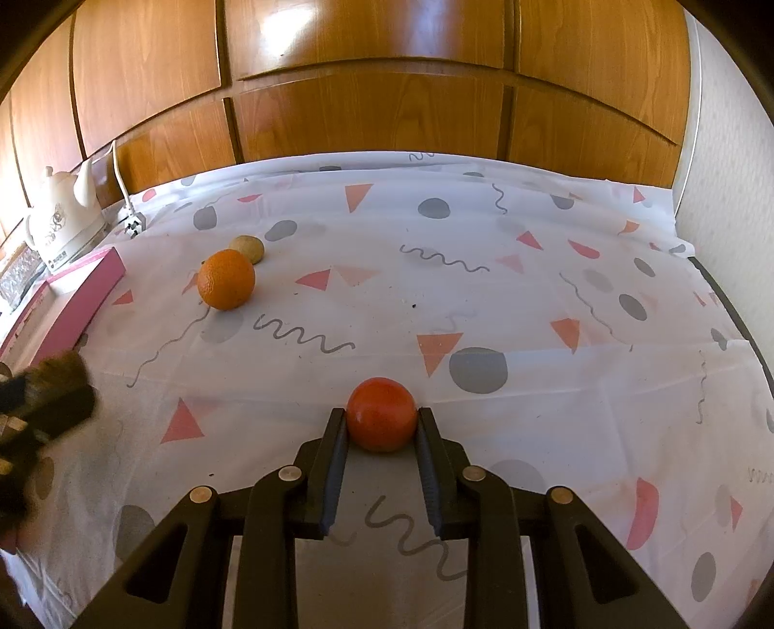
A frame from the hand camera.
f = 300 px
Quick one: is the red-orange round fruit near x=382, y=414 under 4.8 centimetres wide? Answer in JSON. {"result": true}
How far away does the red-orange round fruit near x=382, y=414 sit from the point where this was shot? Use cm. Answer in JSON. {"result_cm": 10.7}
